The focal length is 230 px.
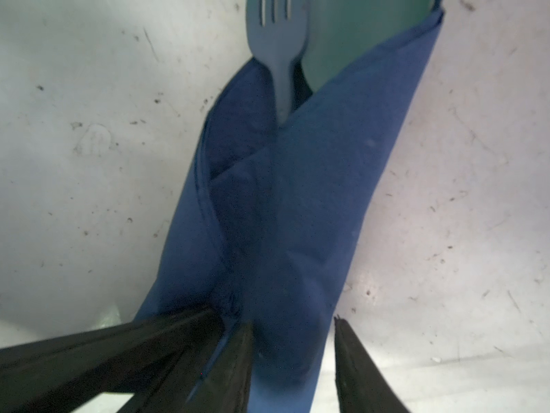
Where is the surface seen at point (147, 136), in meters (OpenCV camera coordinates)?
(-0.054, -0.029, 0.103)

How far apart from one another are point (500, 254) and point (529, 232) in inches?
0.55

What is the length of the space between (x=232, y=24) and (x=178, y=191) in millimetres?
68

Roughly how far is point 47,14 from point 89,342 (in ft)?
0.396

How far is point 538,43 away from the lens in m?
0.077

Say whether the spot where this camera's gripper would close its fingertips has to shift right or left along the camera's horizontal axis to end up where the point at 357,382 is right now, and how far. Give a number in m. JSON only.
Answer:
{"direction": "right", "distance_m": 0.017}

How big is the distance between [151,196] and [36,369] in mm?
62

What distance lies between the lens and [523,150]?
8.5 centimetres

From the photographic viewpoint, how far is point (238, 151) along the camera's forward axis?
0.096 m

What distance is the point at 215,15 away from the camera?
9.0 centimetres

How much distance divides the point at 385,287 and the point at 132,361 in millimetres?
101

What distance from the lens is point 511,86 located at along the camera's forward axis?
8.1cm

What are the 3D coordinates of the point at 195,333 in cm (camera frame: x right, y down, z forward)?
(-3.2, 4.9, 9.9)

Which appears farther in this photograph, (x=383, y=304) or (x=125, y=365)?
(x=383, y=304)

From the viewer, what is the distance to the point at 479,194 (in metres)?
0.090

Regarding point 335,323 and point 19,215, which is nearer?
point 335,323

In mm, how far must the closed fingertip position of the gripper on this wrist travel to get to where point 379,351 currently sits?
51

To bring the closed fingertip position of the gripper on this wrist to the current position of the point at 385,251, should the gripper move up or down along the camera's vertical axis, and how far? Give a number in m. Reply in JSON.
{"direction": "up", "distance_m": 0.029}

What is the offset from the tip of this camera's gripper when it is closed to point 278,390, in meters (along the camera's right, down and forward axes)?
(-0.003, 0.026, 0.007)

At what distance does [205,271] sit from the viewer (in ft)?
0.339

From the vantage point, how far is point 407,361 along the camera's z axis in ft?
0.360

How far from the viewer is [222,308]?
4.28 inches

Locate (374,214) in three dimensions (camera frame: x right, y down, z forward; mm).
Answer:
(43, 3, 98)

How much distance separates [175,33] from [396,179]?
0.345ft
